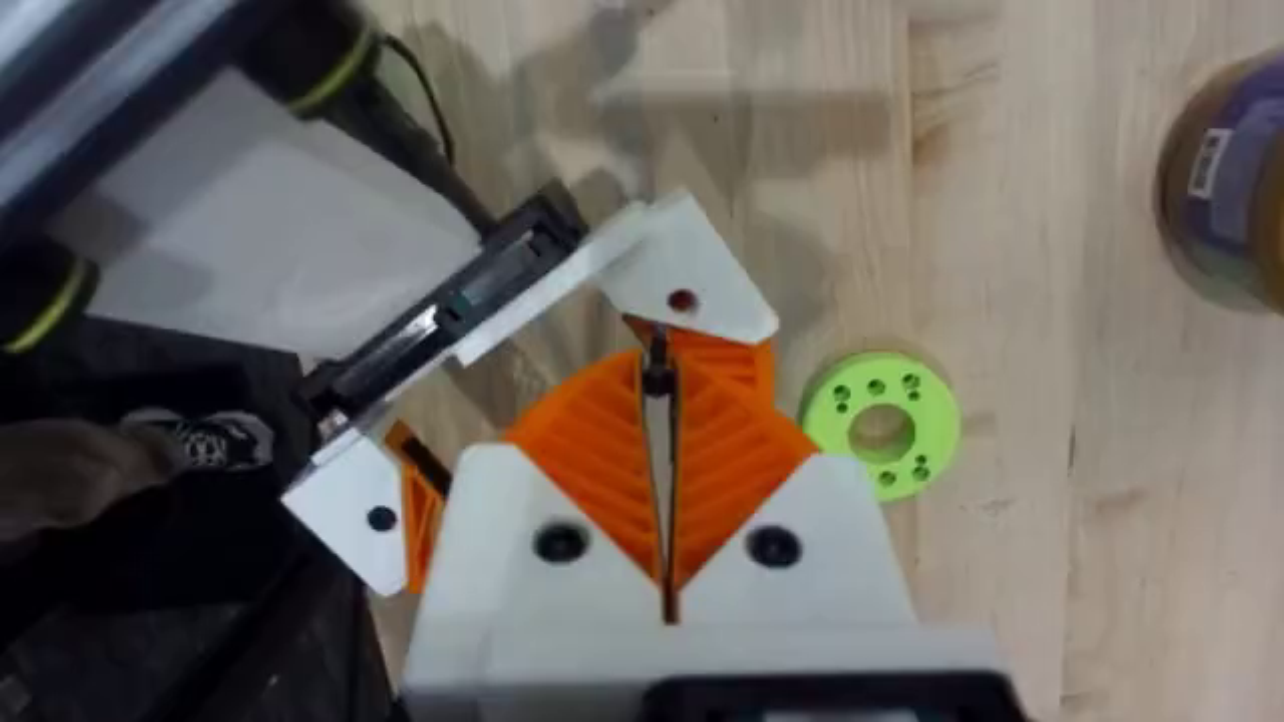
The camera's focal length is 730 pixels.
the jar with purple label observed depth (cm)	33.1
